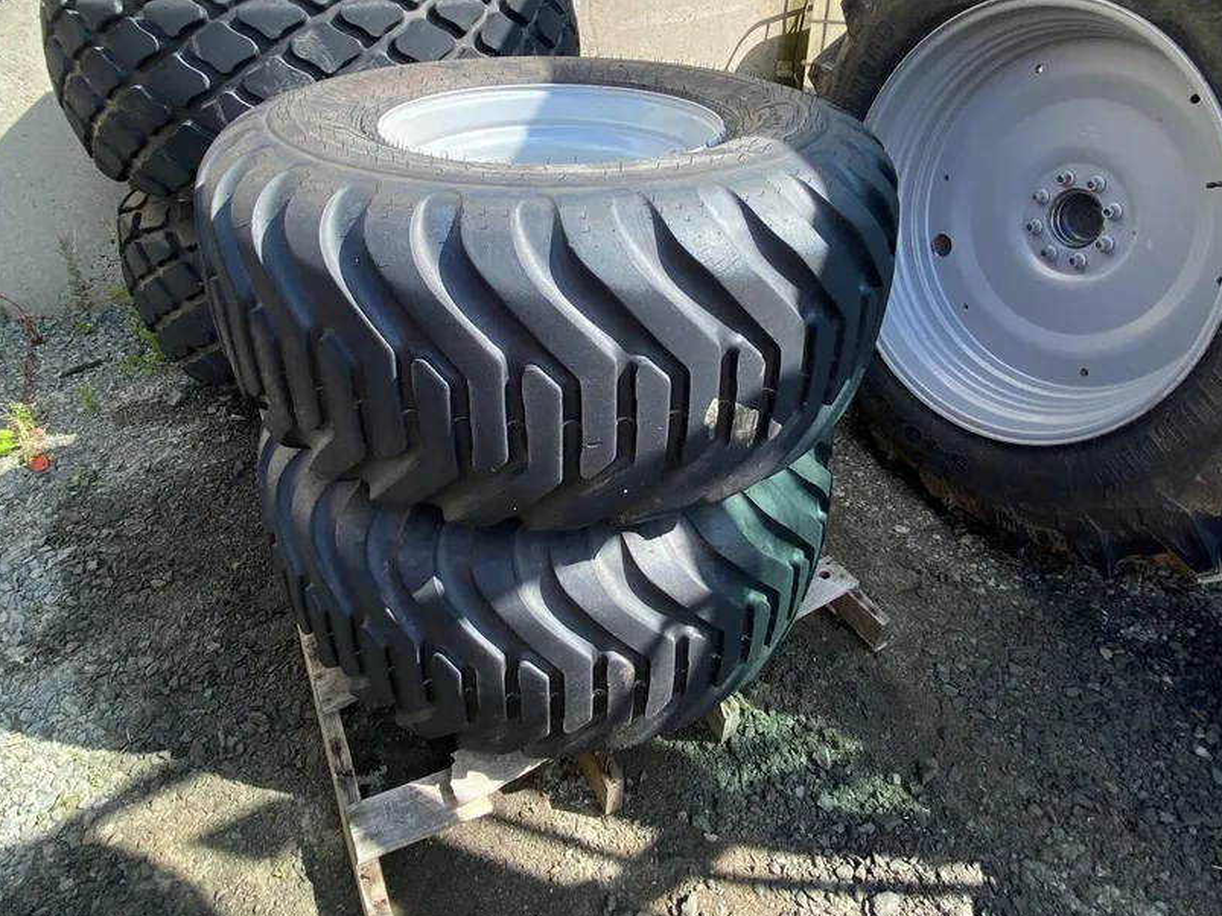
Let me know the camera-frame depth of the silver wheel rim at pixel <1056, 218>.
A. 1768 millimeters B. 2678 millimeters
B
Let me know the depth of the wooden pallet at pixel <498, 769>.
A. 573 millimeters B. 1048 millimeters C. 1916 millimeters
C
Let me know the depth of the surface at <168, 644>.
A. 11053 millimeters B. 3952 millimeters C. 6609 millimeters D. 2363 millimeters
D
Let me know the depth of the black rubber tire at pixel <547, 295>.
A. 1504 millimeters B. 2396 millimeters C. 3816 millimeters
A
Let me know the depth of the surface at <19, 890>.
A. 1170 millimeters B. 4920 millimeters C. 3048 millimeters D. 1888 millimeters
D
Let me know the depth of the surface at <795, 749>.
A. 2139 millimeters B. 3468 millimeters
A
